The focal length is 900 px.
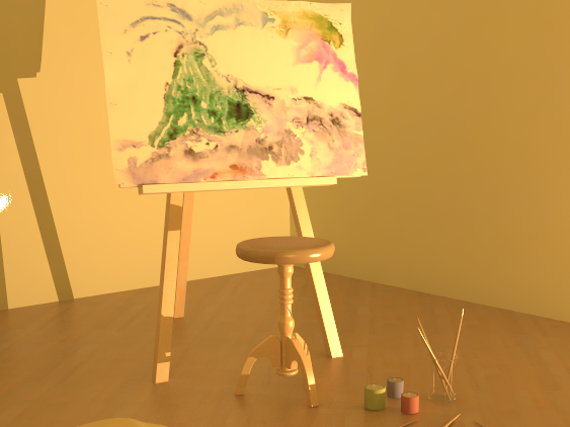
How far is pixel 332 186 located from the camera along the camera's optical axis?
5.44 metres

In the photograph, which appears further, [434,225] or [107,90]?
[434,225]

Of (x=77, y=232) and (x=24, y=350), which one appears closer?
(x=24, y=350)

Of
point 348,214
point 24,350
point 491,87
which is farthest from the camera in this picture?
point 348,214

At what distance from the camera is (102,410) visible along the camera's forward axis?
3074mm

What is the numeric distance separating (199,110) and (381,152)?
6.05ft

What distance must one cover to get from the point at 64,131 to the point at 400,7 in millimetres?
1903

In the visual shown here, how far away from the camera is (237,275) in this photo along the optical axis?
18.0 feet

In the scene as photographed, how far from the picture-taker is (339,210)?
17.7 ft

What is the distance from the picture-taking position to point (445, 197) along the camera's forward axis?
4.74 metres

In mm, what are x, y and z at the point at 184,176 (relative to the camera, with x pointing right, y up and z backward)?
(-376, 137, -3413)

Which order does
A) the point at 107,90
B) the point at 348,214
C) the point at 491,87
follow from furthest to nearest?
the point at 348,214
the point at 491,87
the point at 107,90

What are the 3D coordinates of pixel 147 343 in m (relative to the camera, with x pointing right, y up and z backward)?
(-0.60, -0.57, -3.94)

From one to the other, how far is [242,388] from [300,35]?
1.44m

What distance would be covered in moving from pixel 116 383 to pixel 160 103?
106cm

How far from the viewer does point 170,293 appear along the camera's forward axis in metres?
3.42

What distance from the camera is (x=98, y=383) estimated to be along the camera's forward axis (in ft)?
11.1

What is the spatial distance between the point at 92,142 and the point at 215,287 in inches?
41.3

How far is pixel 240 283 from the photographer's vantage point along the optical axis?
5.23m

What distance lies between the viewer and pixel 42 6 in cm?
465

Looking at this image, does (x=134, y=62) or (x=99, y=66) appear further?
(x=99, y=66)

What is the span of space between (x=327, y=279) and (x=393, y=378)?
2149mm

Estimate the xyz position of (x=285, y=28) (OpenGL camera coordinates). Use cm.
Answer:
(0, 74, -366)
